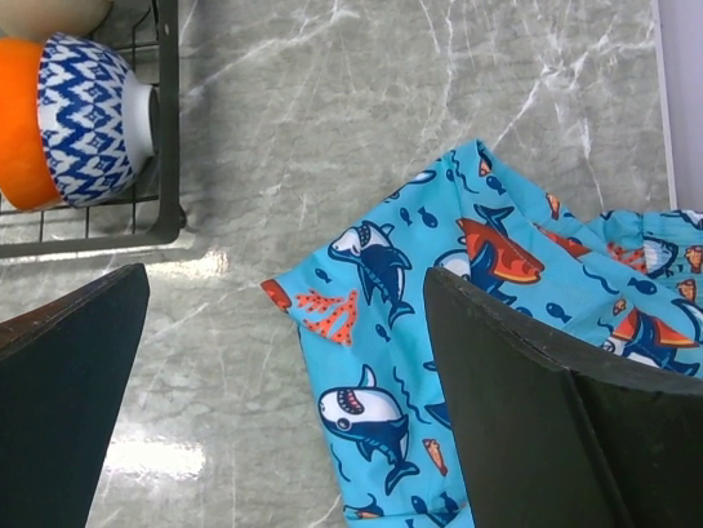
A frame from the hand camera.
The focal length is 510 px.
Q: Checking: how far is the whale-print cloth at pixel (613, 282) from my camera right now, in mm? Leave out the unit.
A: 313
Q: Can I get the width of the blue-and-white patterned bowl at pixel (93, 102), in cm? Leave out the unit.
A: 6.5
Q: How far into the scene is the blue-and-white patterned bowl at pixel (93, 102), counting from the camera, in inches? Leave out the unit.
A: 11.9
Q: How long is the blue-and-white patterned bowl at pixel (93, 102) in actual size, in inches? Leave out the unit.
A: 4.1
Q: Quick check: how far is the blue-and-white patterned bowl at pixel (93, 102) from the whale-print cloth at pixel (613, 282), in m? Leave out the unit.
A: 0.337
